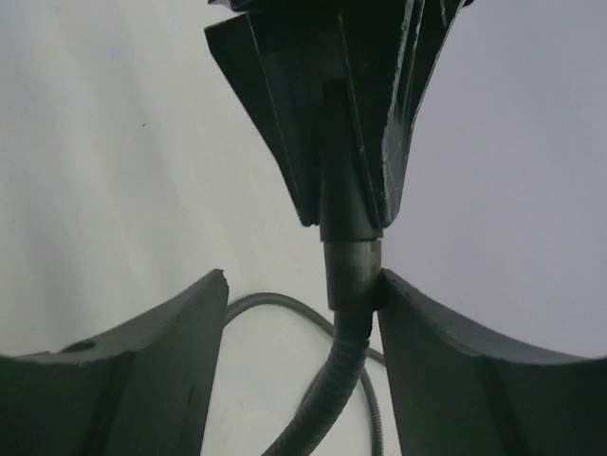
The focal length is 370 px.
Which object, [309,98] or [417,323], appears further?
[309,98]

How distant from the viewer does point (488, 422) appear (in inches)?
2.43

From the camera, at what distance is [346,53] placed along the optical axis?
4.21 inches

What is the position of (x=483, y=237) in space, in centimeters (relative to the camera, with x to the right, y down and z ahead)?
(30.3, 0.7, 62.5)

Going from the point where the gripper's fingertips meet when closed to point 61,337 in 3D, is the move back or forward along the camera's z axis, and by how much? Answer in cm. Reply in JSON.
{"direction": "forward", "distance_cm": 9.8}

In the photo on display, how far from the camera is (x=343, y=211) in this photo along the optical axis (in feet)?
0.427

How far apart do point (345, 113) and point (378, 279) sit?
0.060m

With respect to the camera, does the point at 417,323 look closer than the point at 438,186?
Yes

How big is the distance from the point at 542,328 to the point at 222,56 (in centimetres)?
65.5

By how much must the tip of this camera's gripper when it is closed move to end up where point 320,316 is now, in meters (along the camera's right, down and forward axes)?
(0.022, 0.094, 0.347)

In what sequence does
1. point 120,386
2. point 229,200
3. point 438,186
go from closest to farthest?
1. point 120,386
2. point 229,200
3. point 438,186

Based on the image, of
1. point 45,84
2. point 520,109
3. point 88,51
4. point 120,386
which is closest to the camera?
point 120,386

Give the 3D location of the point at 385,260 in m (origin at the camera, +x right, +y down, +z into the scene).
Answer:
(0.158, 0.054, 0.722)

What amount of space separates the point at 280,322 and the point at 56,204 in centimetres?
25.7

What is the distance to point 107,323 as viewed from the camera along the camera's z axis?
0.906 ft

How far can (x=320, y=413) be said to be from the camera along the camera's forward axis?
0.460 feet

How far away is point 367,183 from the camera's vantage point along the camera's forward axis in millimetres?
126

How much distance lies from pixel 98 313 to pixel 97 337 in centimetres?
22.3

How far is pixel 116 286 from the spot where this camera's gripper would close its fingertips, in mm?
208

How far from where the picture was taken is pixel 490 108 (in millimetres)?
600

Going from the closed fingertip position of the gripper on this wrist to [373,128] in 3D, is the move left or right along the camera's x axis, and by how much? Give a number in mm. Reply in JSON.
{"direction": "right", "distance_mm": 23}

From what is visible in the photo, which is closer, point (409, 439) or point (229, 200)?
point (409, 439)

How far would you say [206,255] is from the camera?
1.263 feet

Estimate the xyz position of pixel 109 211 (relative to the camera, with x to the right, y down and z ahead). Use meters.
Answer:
(-0.167, -0.019, 0.315)

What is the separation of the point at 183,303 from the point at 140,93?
37.4 cm

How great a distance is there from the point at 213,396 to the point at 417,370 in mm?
275

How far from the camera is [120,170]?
1.121ft
